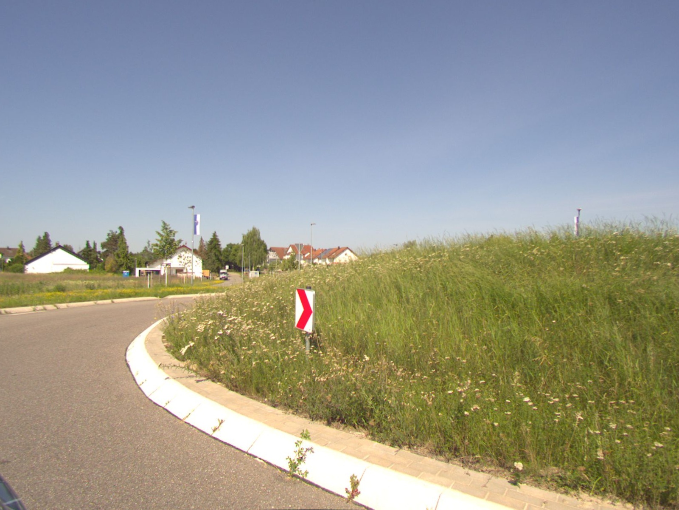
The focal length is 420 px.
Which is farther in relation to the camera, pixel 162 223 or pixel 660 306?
pixel 162 223

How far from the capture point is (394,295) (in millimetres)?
5905

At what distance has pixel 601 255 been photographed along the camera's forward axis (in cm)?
679

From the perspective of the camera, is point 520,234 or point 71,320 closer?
point 520,234

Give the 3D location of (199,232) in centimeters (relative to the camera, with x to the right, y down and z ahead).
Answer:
(-1062, -165, 3144)

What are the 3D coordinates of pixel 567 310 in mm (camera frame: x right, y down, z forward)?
(2507, 600, 4838)

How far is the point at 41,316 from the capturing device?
14.6 metres

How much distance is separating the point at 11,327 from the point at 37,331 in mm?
1729

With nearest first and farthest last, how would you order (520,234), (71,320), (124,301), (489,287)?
(489,287)
(520,234)
(71,320)
(124,301)

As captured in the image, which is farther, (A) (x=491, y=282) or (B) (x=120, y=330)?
(B) (x=120, y=330)

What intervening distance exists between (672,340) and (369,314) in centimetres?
301

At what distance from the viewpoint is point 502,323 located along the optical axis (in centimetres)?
471

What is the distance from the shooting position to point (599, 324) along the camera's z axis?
165 inches

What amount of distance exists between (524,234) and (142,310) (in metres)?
14.3

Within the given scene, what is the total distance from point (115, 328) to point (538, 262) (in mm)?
10168

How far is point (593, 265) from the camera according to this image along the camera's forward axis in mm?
7185

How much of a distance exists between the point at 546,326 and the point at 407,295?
2.03 meters

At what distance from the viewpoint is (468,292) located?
5624 mm

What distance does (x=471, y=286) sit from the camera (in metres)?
5.80

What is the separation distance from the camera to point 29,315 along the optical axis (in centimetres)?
1486

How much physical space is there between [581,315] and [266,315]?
4987mm

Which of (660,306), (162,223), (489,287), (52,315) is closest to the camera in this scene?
(660,306)

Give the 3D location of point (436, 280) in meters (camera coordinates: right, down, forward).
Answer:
(1.37, 0.35, 6.11)
